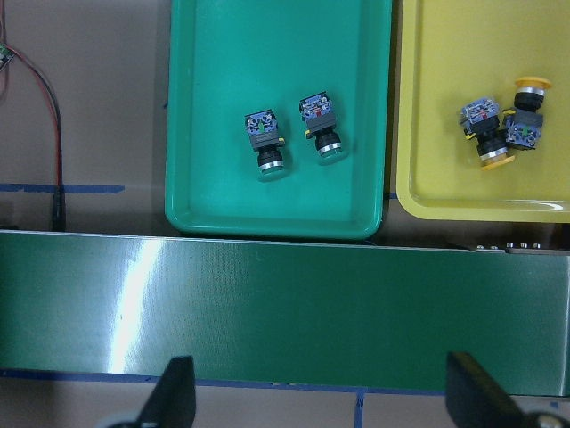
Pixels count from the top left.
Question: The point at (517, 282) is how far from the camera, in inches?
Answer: Looks like 17.0 inches.

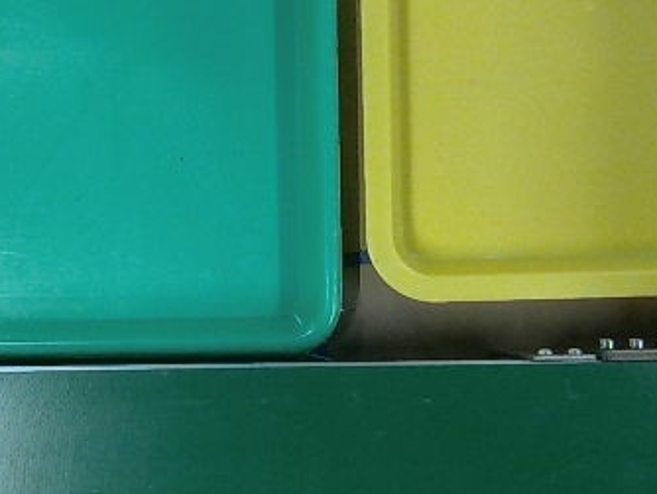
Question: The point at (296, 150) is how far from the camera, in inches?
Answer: Looks like 20.6 inches.

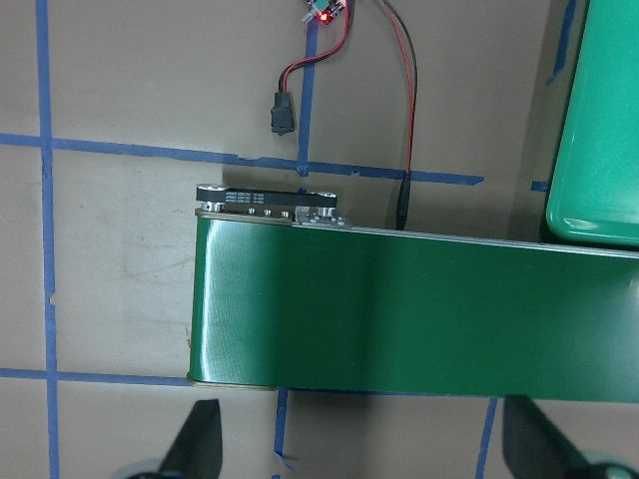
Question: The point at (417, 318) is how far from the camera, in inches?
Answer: Looks like 16.4 inches.

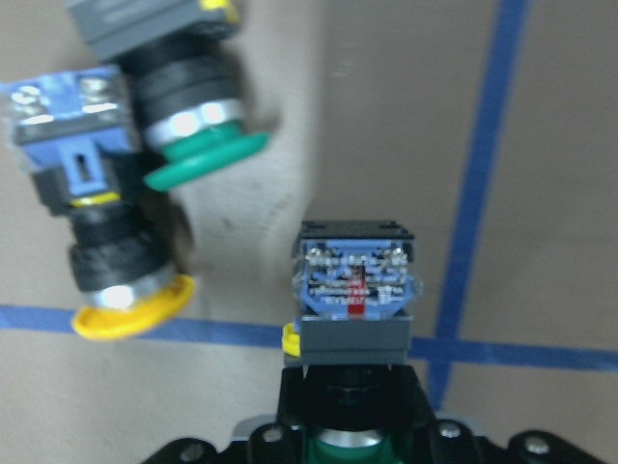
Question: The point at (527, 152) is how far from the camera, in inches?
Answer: Looks like 6.2 inches.

